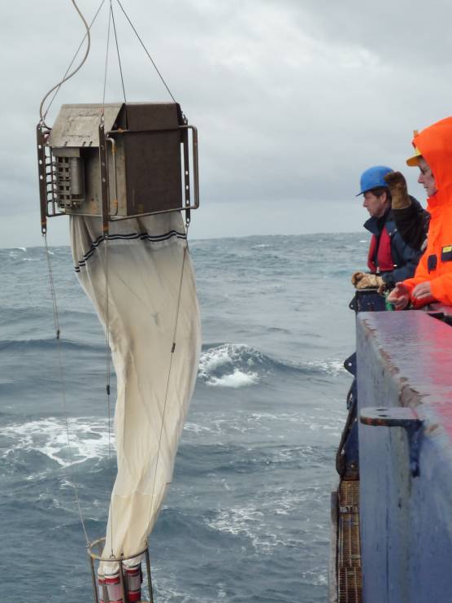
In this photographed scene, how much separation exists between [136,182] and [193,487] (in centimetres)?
1715

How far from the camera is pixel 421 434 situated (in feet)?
7.37

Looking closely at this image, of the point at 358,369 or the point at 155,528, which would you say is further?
the point at 155,528

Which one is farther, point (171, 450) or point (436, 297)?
point (171, 450)

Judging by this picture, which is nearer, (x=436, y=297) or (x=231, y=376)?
(x=436, y=297)

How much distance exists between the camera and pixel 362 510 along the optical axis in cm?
545

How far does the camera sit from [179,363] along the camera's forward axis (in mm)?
7735

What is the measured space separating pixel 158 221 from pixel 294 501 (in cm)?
1452

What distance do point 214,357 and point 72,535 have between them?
62.3 ft

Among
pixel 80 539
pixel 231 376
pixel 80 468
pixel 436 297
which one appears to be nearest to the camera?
pixel 436 297

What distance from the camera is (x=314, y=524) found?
63.6ft

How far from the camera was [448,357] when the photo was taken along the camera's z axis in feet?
10.5

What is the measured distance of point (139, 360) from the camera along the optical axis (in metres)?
7.69

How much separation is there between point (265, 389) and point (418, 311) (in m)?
28.6

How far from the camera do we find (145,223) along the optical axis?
730 centimetres

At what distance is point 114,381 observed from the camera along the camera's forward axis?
1409 inches

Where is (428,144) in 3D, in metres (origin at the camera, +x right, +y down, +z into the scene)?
(1.22, -0.95, 5.48)

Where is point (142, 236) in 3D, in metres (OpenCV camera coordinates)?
(-0.69, -0.54, 7.39)

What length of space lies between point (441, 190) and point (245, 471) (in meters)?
18.6

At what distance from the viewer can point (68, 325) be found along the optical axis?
52789 mm

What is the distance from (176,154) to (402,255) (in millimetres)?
2630

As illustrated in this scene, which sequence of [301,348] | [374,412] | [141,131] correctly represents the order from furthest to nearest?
[301,348] → [141,131] → [374,412]

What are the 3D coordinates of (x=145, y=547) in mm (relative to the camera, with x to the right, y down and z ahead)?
(-667, 2025, 7269)
